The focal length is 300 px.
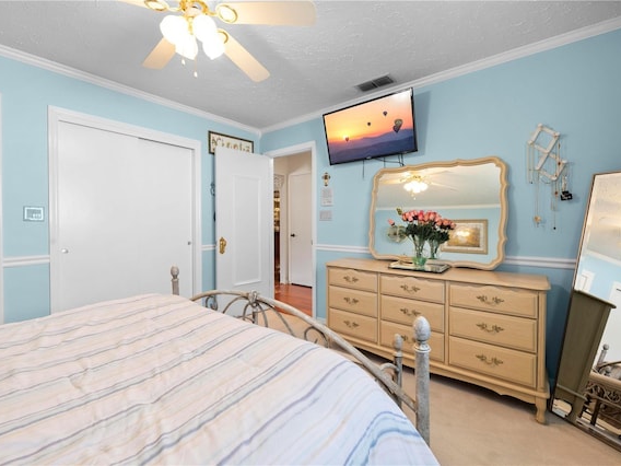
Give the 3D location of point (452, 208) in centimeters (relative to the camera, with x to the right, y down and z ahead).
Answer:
(120, -21, 258)

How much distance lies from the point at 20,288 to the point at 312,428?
2.71 m

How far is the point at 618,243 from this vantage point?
1.80m

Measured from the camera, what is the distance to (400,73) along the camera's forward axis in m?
2.56

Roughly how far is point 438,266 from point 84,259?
2997 mm

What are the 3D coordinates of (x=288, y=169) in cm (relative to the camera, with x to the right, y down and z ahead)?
(-44, -123, 575)

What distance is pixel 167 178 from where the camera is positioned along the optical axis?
315 cm

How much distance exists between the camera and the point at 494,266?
7.68 feet

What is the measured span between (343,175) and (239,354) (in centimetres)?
256

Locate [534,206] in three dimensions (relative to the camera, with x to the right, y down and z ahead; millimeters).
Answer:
(1639, -197, 2251)

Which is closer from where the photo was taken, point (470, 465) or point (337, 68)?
point (470, 465)

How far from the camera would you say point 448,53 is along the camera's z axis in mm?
2267

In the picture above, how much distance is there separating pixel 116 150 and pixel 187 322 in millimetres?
2198

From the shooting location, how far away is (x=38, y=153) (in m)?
2.29

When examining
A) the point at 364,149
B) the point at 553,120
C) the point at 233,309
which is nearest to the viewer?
the point at 553,120

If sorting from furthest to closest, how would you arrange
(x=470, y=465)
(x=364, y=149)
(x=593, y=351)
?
(x=364, y=149), (x=593, y=351), (x=470, y=465)

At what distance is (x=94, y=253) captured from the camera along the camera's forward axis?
258 centimetres

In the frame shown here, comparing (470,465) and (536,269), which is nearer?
(470,465)

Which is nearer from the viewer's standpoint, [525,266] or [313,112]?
[525,266]

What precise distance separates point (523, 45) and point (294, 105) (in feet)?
6.44

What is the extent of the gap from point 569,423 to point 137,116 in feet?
13.4

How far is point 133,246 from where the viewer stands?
111 inches

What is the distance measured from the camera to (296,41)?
2035 millimetres
